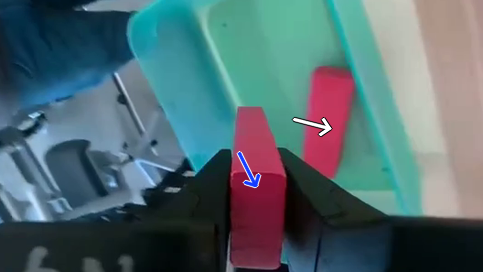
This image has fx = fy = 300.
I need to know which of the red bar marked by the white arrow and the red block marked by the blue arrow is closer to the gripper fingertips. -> The red block
